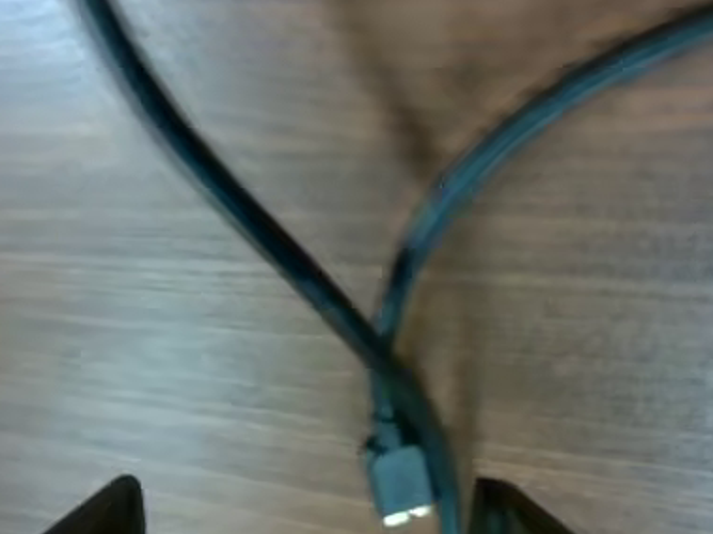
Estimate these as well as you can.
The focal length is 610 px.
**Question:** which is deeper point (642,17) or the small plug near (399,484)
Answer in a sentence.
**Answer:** Between the small plug near (399,484) and point (642,17), the one that lies farther from the camera is the small plug near (399,484).

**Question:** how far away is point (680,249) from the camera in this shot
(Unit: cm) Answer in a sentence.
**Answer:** Point (680,249) lies at roughly 11.1 centimetres from the camera.

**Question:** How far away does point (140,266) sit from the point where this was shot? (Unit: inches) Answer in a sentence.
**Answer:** Point (140,266) is at a depth of 5.5 inches.

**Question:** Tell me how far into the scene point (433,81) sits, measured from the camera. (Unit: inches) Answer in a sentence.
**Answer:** In this image, the depth of point (433,81) is roughly 4.3 inches.

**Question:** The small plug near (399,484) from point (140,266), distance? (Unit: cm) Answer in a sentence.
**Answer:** From the small plug near (399,484) to point (140,266) it is 7.9 centimetres.

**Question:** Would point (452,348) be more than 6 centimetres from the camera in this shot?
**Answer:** Yep

